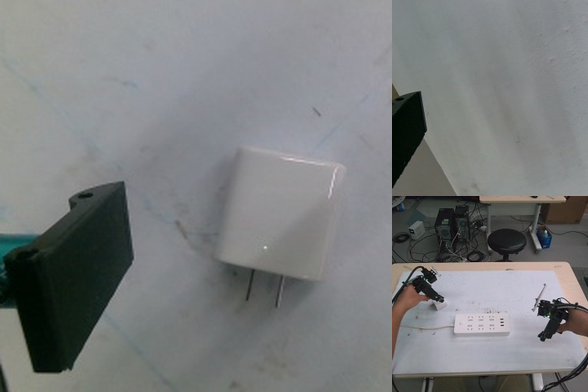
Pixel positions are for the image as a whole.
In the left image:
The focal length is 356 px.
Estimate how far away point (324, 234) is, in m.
0.14
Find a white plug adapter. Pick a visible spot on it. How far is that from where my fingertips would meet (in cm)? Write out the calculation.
Where the fingertips would meet: at (277, 219), depth ≈ 11.4 cm
White plug adapter: at (280, 214), depth ≈ 14.4 cm
Forward = object depth - fingertip depth = 14.4 - 11.4 = 3.0 cm
Right of the fingertips ≈ 0.4 cm
Down from the fingertips ≈ 0.0 cm
Distance = sqrt(forward^2 + right^2 + down^2) = sqrt(3.0^2 + 0.4^2 + 0.0^2) = 3.0 cm
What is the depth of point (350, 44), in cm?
17.2
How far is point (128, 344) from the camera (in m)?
0.17
